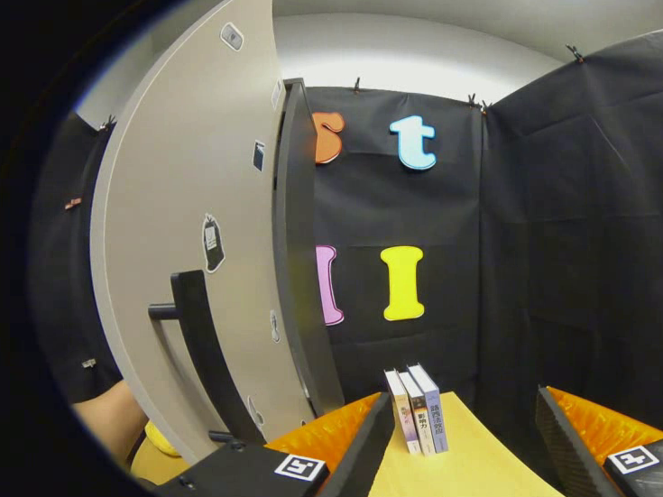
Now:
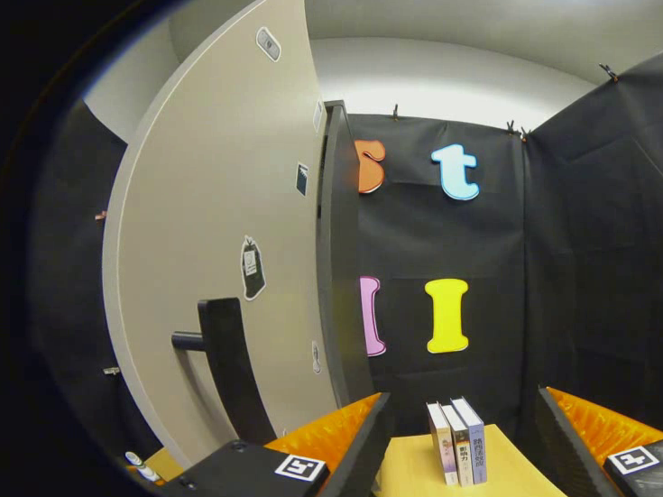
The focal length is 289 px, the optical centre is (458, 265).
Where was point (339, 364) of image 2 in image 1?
[297, 334]
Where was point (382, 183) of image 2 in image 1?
[339, 154]
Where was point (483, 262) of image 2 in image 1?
[439, 229]
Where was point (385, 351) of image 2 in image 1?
[343, 320]
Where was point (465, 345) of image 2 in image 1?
[420, 312]
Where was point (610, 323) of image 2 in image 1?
[560, 292]
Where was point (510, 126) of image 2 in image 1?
[471, 99]
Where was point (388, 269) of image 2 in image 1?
[344, 237]
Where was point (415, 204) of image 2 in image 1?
[371, 173]
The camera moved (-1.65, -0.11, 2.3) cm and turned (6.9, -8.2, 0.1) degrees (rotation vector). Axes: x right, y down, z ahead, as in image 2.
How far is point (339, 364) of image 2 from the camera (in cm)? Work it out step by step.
Match in image 1: (297, 334)
Lens distortion: too large to triangulate
Estimated depth ≈ 40.2 cm
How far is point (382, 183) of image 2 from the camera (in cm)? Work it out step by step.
Match in image 1: (339, 154)
Lens distortion: too large to triangulate
Estimated depth ≈ 106.8 cm
